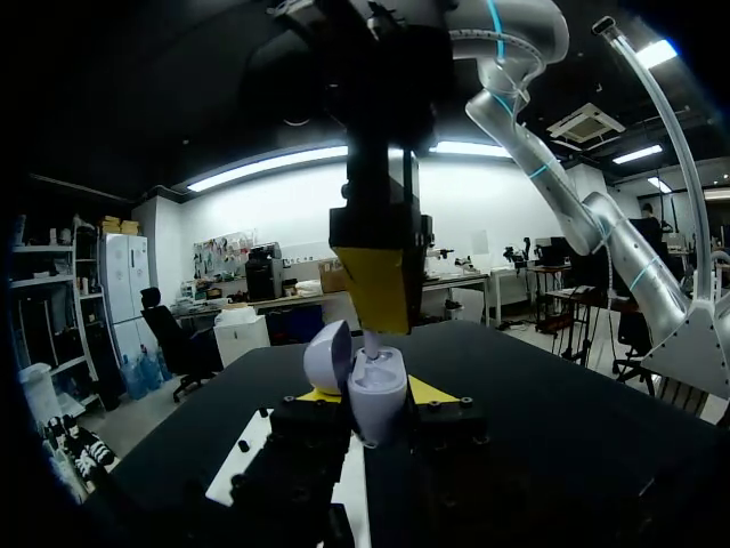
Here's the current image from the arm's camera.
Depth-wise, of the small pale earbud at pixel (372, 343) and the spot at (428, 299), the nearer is the small pale earbud at pixel (372, 343).
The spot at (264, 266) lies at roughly 2.47 m from the camera.
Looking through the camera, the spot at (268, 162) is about 2.50 m away.
